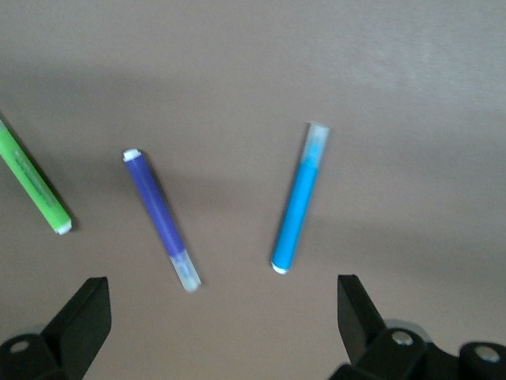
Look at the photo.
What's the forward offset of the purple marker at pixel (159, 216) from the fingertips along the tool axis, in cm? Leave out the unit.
15.5
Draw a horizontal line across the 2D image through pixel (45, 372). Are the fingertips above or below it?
above
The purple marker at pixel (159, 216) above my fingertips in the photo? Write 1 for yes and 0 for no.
1
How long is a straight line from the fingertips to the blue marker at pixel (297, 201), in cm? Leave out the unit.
16.7
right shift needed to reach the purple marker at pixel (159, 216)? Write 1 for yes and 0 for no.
0
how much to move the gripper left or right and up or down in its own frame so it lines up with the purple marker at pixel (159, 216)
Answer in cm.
left by 6.2 and down by 2.0
